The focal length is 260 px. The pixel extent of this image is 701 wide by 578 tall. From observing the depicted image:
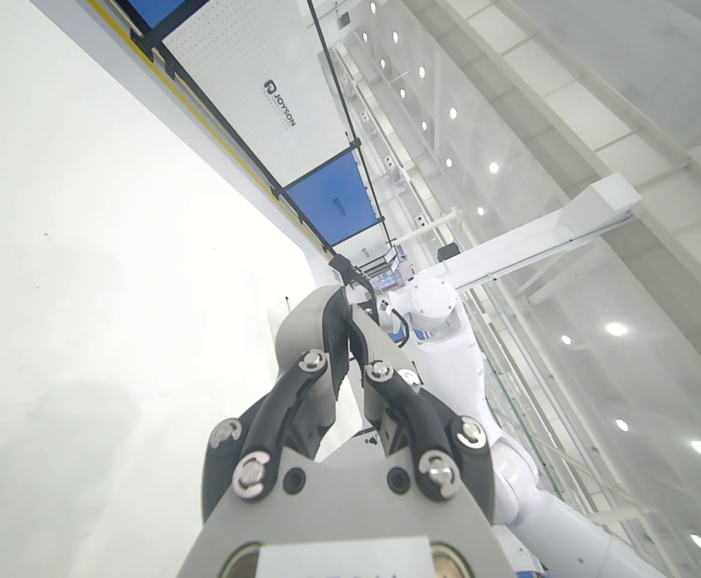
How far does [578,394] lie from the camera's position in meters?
3.792

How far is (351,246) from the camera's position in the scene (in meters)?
3.674

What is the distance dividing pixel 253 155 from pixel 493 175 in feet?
12.675

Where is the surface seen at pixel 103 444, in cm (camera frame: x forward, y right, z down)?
(17.6, -17.7, 10.1)

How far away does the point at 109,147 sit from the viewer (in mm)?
286

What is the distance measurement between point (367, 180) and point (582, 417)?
471.0 cm

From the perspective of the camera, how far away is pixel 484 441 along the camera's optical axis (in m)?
0.069

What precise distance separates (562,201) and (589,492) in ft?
15.006

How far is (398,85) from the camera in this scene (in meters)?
4.911

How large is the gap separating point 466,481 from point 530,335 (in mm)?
5239

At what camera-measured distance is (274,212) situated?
245.0 cm

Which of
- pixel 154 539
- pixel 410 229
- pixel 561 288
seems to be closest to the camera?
pixel 154 539

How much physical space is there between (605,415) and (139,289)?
5.280 meters

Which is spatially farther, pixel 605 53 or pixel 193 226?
pixel 605 53

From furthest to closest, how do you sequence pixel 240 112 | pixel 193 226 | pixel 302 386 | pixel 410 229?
pixel 410 229 → pixel 240 112 → pixel 193 226 → pixel 302 386

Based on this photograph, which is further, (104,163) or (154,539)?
(104,163)

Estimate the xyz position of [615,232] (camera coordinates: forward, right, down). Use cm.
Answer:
(306.1, 341.3, -94.0)

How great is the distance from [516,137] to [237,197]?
15.156 feet

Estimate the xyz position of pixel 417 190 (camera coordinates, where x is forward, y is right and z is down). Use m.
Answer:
(5.154, 1.481, -2.427)

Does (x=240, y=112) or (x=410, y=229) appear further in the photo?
(x=410, y=229)

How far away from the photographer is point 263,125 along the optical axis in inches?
80.66

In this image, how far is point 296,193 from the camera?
8.821 ft

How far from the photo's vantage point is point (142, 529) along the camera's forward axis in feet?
0.567
